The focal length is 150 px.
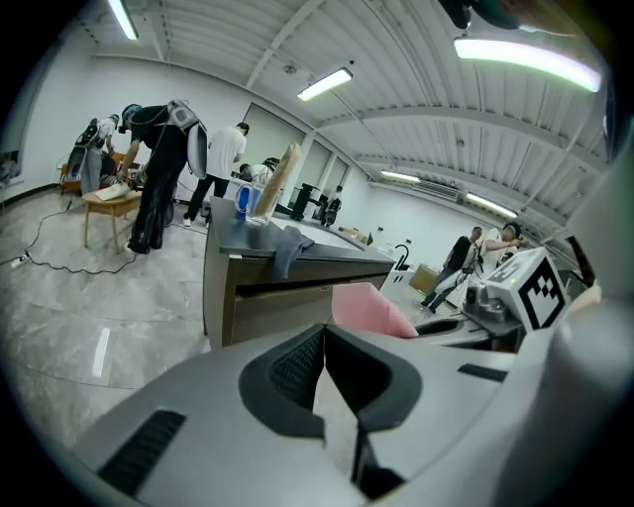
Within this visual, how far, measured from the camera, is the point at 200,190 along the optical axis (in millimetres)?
1697

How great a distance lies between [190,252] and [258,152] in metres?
2.82

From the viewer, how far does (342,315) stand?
149 mm

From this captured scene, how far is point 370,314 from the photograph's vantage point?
143 millimetres

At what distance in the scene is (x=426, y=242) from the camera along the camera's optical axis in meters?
3.98

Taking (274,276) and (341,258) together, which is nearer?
(274,276)

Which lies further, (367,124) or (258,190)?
(367,124)

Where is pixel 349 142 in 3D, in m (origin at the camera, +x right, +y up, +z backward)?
(0.800, 3.019, -3.472)

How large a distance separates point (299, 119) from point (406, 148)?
2568 mm

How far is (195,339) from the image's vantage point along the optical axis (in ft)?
2.01

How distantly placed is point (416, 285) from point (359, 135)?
4.04 meters

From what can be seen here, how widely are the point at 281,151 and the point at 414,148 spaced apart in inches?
120.62

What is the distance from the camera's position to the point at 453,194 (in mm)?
3081

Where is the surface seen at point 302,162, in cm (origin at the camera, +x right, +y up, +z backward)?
(-44.6, 237.4, -356.3)

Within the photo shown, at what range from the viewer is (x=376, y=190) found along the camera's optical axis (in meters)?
5.16

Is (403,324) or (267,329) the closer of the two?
(403,324)

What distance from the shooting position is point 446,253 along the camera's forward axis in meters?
3.56

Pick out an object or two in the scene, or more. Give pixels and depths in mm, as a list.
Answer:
- pink cloth (369,309): 145 mm
- brown cabinet doors (277,307): 316 mm
